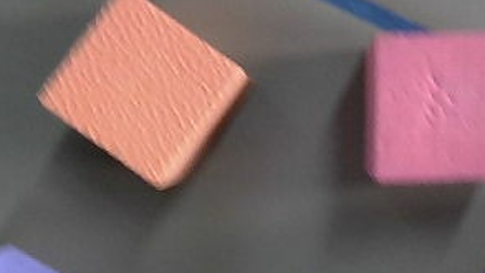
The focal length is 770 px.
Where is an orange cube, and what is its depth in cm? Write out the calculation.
Pixel: (139, 86)
Edge pixels: (103, 147), (187, 30)
Size in pixels = √((187 - 103)² + (147 - 30)²) = 144 px
Physical size ≈ 5.8 cm
Depth = focal length × physical size / size in pixels = 770 × 5.8 / 144 = 31.0 cm
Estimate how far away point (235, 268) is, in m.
0.374
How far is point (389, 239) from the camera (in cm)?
37.3
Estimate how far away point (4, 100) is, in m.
0.369
